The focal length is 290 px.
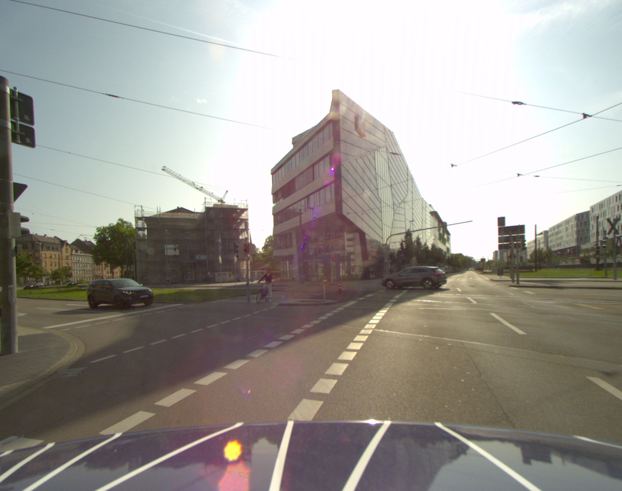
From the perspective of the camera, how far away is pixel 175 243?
5390cm

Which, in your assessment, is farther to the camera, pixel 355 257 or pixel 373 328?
pixel 355 257

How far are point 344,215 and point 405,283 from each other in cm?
1405

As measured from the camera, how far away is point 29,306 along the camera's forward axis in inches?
735

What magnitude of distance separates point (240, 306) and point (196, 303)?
3.52 metres

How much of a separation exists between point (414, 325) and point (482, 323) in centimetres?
181

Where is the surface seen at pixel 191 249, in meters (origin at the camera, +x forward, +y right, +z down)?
(53.57, -23.13, 0.80)

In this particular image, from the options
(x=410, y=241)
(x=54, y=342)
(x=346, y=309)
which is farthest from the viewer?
(x=410, y=241)

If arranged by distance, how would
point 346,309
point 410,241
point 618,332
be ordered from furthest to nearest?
point 410,241, point 346,309, point 618,332

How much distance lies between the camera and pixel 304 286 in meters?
29.7

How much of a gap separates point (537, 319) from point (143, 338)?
36.9 ft

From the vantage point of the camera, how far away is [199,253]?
5554cm

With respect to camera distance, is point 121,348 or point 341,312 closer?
point 121,348

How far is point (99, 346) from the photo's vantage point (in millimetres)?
7071

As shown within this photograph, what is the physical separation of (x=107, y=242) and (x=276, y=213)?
50.5m

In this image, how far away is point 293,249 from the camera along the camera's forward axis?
4889cm

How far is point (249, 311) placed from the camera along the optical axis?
39.9 ft

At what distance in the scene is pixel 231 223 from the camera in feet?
183

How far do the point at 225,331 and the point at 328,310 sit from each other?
14.8ft

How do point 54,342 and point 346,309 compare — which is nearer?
point 54,342

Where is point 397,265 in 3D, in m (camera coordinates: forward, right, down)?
(56.21, 16.35, 4.09)

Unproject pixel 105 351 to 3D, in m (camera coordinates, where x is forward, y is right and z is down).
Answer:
(6.54, -5.14, 2.61)

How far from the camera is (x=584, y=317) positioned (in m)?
8.43
